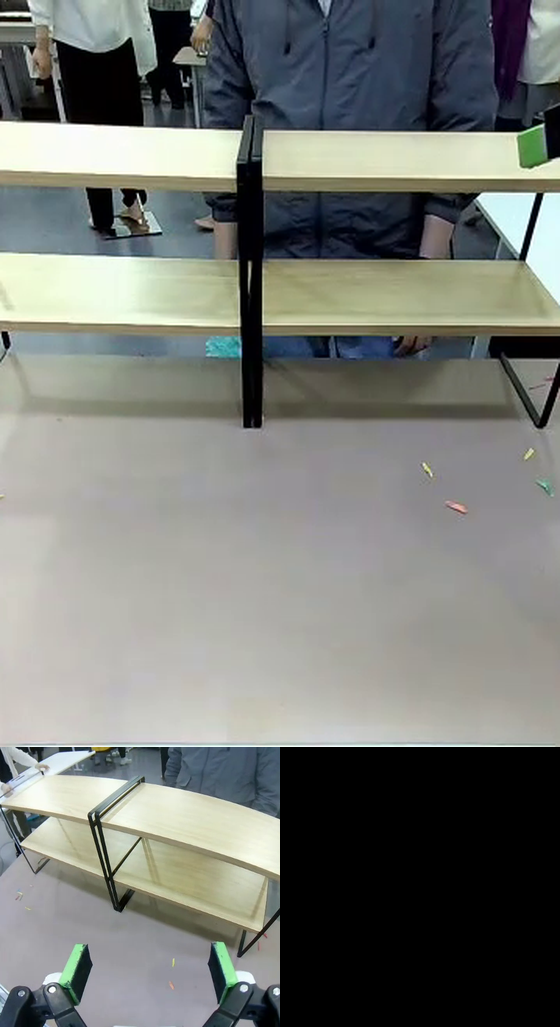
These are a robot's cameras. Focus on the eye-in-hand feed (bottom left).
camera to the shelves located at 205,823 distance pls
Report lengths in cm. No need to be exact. approximately 39cm
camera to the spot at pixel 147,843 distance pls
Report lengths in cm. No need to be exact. approximately 63cm
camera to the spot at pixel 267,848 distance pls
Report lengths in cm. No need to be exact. approximately 34cm
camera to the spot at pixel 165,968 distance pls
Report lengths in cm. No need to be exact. approximately 55cm
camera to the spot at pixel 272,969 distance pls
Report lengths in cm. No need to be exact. approximately 51cm
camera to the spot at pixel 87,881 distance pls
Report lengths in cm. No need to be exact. approximately 76cm
